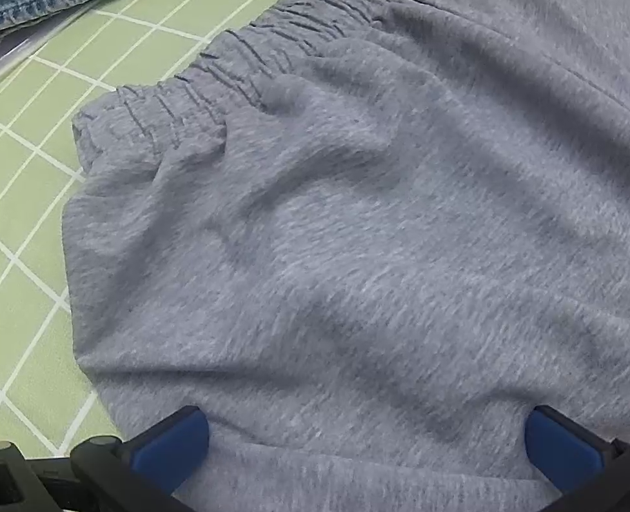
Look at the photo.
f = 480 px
Depth estimate for the spot at pixel <396, 205>, please.
A) 0.082 metres
B) 0.172 metres
B
I want to know how far the spot at pixel <217, 19> is from the spot at pixel <65, 435>.
A) 0.112 metres
B) 0.411 metres
C) 0.058 metres
D) 0.214 metres
D
Of the spot at pixel <217, 19> and the spot at pixel <561, 253>, which has the smaller depth?
A) the spot at pixel <217, 19>
B) the spot at pixel <561, 253>
B
Quick one: depth of the spot at pixel <242, 132>?
A) 0.179 metres
B) 0.108 metres
A
